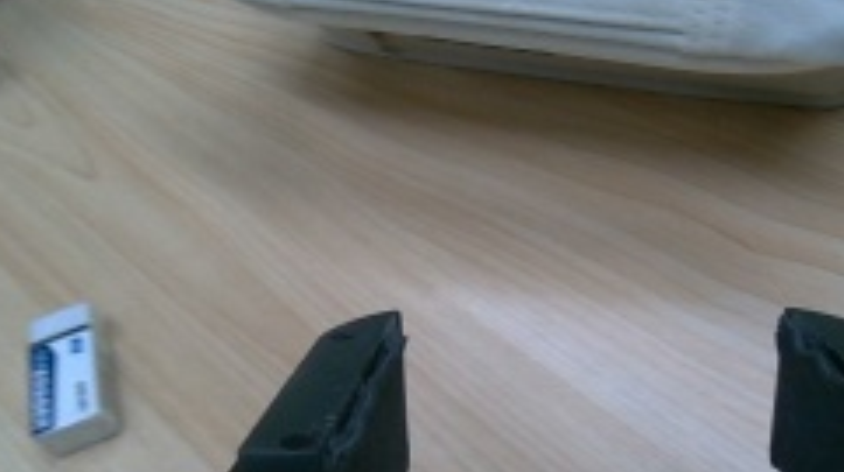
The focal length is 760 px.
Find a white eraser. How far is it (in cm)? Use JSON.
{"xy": [71, 407], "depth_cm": 19.7}
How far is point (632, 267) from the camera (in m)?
0.23
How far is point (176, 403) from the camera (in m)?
0.21
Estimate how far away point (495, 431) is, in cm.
19.6
